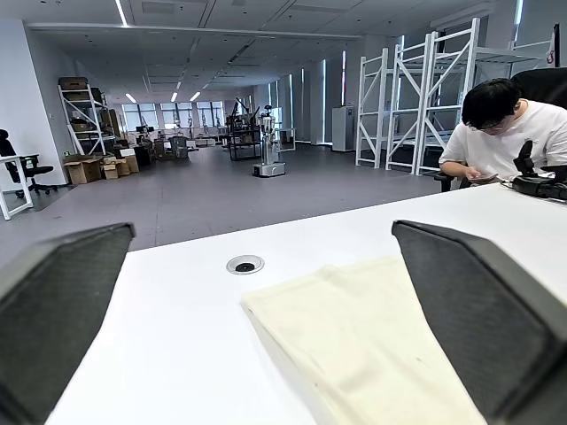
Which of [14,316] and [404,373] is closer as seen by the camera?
[14,316]

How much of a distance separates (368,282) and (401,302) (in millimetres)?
57

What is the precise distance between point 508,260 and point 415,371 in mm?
241

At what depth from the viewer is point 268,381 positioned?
24.5cm

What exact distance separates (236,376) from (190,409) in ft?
0.146

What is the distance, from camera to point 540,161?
1007mm

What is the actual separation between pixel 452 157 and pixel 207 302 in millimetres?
1360

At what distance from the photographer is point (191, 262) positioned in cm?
48.3

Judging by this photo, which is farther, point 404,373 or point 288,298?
point 288,298

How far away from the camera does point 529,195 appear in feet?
2.792

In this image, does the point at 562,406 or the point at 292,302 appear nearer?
the point at 562,406

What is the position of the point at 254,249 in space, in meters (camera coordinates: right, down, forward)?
(-0.053, 0.050, 0.525)

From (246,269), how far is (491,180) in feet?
3.931

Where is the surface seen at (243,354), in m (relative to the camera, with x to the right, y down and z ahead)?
(-0.039, 0.135, 0.276)

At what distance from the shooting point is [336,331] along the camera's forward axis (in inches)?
11.88

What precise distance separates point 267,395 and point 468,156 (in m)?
1.369

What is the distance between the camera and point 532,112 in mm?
1010

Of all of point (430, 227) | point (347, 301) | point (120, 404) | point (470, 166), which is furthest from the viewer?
point (470, 166)

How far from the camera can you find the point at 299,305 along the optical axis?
0.351 m

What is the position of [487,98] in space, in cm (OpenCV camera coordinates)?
(75.8, -45.9, 98.3)

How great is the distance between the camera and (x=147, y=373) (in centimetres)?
26.0

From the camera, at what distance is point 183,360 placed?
27.2 cm

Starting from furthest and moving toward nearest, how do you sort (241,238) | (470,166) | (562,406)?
(470,166) > (241,238) > (562,406)
